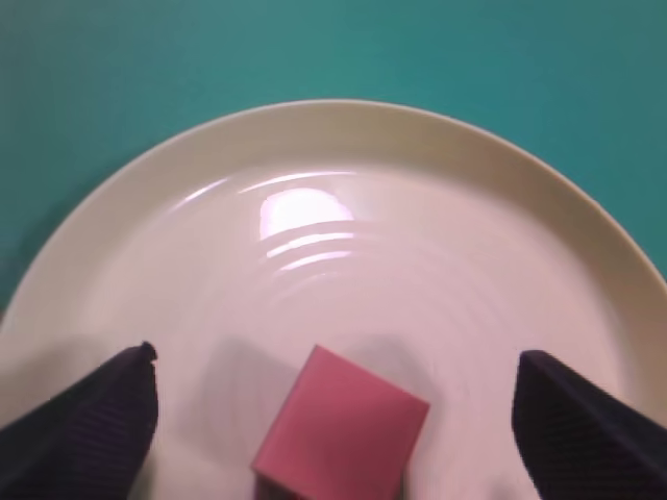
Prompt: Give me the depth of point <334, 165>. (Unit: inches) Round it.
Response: 8

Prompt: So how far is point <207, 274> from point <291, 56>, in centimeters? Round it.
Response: 12

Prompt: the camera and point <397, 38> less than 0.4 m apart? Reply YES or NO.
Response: YES

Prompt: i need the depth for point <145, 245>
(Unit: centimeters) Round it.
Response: 18

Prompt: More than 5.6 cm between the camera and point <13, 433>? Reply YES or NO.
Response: YES

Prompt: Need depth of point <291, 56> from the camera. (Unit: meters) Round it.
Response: 0.24

